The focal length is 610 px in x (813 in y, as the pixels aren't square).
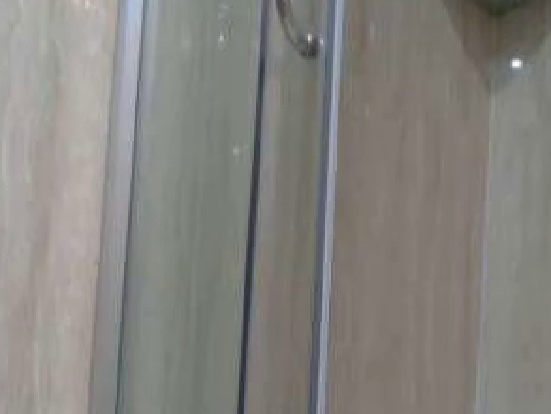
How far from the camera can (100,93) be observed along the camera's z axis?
3.079ft

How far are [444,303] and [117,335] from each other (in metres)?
0.713

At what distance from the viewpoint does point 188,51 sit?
39.20 inches

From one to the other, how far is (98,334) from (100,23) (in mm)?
336

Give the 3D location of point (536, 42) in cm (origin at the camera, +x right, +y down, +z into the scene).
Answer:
(57.4, -27.0, 132.0)

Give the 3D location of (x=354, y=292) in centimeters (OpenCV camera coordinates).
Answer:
(15.5, 12.3, 116.5)

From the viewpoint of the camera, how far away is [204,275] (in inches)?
39.28

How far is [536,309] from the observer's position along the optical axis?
1215mm

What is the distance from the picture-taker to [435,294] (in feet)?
4.196

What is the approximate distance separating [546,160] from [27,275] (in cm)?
99.5

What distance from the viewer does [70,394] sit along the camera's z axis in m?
0.884

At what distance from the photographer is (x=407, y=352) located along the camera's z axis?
1229 mm

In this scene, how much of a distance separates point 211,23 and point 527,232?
728 millimetres

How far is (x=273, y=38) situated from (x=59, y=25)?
42.2 centimetres

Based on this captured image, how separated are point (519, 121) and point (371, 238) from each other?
16.46 inches

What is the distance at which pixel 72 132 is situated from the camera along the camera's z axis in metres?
0.914

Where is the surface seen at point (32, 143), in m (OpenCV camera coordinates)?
(-0.324, -0.061, 0.887)

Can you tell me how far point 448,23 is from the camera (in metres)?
1.344
